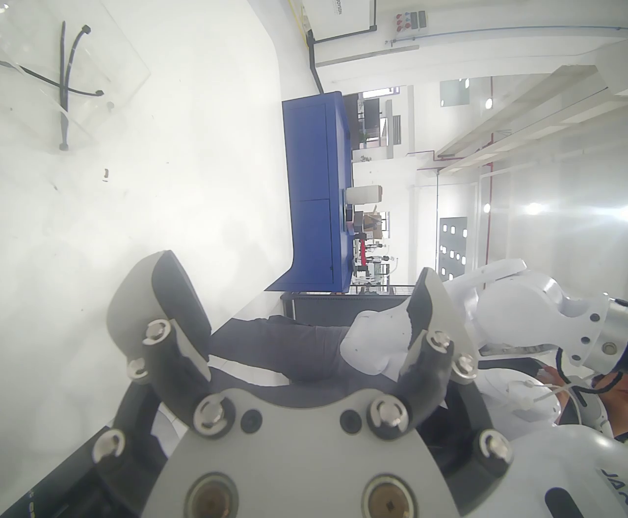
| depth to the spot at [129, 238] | 221 millimeters |
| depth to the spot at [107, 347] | 198 millimeters |
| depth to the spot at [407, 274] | 7054 millimeters |
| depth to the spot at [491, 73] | 3704 millimeters |
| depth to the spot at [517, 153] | 4917 millimeters |
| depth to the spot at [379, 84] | 4157 millimeters |
